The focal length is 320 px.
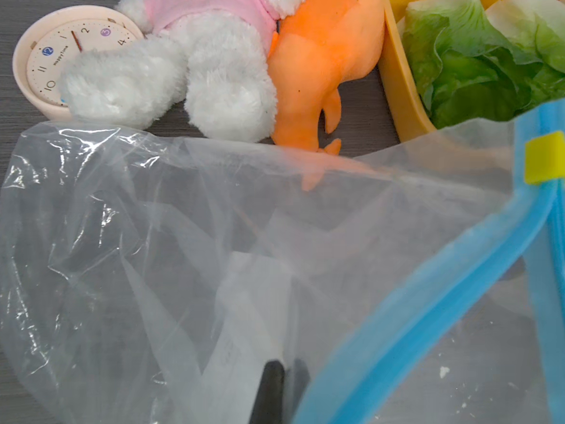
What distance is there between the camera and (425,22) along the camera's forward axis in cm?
31.0

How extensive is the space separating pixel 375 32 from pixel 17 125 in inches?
14.52

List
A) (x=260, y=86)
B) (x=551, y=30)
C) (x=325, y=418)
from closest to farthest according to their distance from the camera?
1. (x=325, y=418)
2. (x=260, y=86)
3. (x=551, y=30)

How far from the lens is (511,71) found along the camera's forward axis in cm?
27.5

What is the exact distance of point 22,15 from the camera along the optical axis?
0.356m

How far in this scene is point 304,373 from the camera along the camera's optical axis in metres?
0.088

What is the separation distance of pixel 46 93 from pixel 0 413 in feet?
0.826

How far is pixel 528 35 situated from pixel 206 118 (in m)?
0.345

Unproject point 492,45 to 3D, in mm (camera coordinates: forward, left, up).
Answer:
(263, -174, 129)

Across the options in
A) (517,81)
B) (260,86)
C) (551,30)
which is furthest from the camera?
(551,30)

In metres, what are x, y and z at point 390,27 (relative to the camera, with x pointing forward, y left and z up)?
(0.320, -0.109, 0.175)

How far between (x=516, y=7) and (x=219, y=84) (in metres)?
0.351

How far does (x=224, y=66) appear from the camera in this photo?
0.744 ft

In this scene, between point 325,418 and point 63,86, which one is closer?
point 325,418

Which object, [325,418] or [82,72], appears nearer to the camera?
[325,418]

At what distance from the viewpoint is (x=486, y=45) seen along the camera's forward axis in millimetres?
265

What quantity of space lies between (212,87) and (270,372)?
18.6 centimetres

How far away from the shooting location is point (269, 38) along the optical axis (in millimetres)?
297

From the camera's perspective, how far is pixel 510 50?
0.860ft

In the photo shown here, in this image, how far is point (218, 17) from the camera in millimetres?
268

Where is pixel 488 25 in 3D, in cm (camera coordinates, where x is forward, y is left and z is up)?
(28.8, -18.7, 15.9)

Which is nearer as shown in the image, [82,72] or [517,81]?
[82,72]

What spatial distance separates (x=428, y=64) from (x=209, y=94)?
201mm
